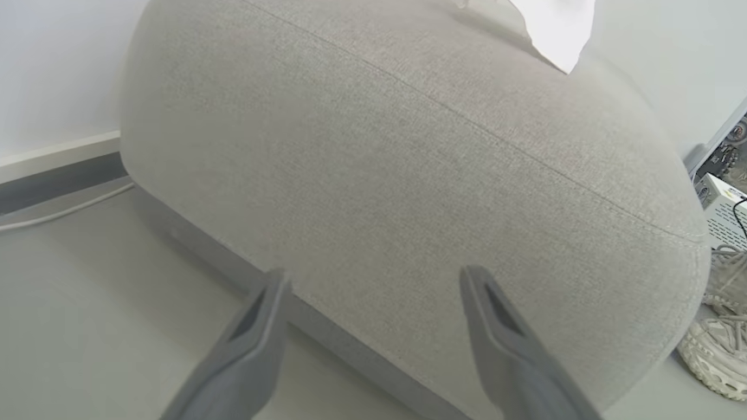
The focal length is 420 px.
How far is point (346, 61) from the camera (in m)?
0.325
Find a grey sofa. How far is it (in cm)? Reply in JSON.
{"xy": [390, 144], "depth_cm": 31.5}
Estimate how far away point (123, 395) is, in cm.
39.9
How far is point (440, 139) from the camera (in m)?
0.307
